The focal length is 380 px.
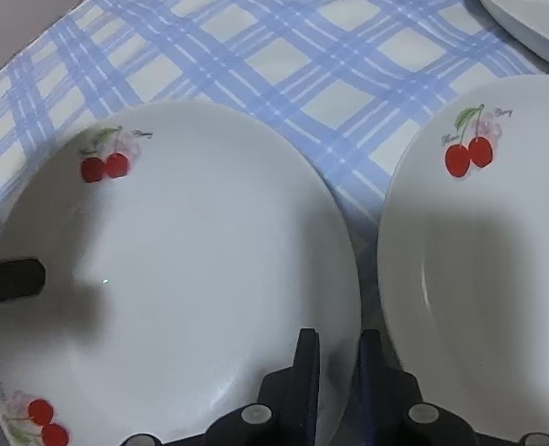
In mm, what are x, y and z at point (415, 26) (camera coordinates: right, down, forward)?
(85, -128, 208)

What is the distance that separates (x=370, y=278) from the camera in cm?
15.1

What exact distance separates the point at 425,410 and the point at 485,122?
12.5 cm

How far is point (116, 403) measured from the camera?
0.486 ft

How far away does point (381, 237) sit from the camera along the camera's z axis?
0.426ft

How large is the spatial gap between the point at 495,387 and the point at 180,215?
0.154 metres

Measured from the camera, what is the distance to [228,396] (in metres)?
0.141

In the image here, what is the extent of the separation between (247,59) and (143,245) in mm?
126

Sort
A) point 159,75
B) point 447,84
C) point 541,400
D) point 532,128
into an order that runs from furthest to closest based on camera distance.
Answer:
point 159,75 → point 447,84 → point 532,128 → point 541,400

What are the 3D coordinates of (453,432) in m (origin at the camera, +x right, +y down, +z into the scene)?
(0.036, 0.044, 0.064)

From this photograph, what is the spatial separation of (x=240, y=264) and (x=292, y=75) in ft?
0.374

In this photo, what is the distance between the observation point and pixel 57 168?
17.5 centimetres

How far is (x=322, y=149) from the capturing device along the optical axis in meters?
0.182

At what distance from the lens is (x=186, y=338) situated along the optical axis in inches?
6.13

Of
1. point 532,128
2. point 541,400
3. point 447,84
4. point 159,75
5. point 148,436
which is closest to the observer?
point 148,436

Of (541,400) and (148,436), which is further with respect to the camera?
(541,400)

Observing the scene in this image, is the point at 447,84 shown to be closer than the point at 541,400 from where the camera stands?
No

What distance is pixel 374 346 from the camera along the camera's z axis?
10.6cm

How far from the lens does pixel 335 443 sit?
0.415ft

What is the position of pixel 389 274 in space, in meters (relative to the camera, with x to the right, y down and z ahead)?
(0.039, 0.018, 0.126)

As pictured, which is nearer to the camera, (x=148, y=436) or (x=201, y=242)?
(x=148, y=436)

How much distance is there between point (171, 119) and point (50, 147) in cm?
11.8

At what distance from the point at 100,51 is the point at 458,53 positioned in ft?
0.859
